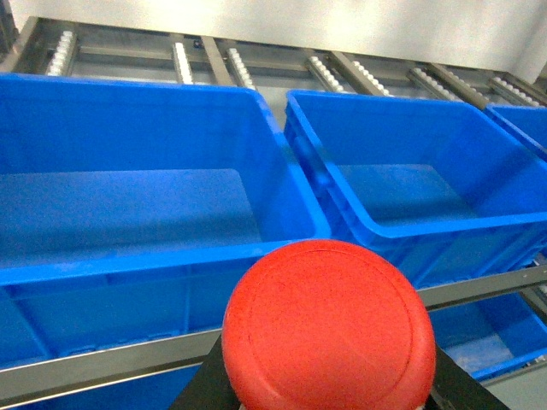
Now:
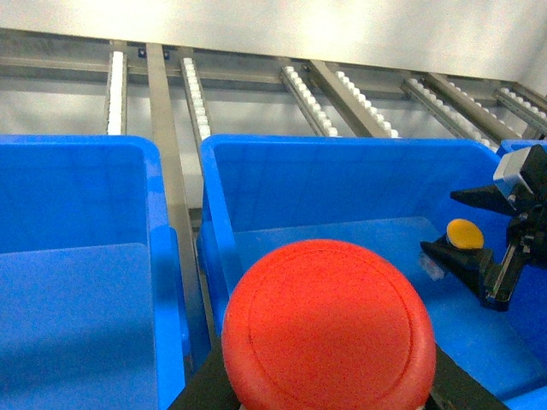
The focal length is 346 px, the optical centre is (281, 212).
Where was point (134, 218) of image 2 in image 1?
[234, 148]
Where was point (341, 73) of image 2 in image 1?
[357, 62]
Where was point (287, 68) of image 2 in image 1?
[312, 58]
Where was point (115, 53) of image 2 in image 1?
[177, 44]
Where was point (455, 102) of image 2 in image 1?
[453, 87]
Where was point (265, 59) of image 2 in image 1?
[293, 50]
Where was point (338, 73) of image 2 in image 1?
[354, 63]
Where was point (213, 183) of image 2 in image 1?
[299, 115]
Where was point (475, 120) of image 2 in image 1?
[470, 100]
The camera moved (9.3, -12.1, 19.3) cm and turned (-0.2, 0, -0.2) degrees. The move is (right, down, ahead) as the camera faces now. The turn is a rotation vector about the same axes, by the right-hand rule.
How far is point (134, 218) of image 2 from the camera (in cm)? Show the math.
Same point in image 1: (234, 148)
Lens distortion: small
Without the rotation = (234, 148) rotated by (0.2, 0, 0.2) degrees = (234, 147)
Parallax in x = 234 − 134 = 100 px
Pixels from centre = 234 − 281 = -47 px
Depth = (focal length × move right − pixels from centre × move ahead) / parallax = (346 × 9.3 − (-47) × 19.3) / 100 = (3217.8 − (-907.1)) / 100 = 4124.9 / 100 = 41.2 cm
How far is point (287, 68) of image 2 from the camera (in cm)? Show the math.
Same point in image 1: (312, 58)
Lens distortion: small
Without the rotation = (312, 58) rotated by (0.2, 0, 0.2) degrees = (313, 57)
Parallax in x = 313 − 287 = 26 px
Pixels from centre = 313 − 281 = 32 px
Depth = (focal length × move right − pixels from centre × move ahead) / parallax = (346 × 9.3 − 32 × 19.3) / 26 = (3217.8 − 617.6) / 26 = 2600.2 / 26 = 100.0 cm
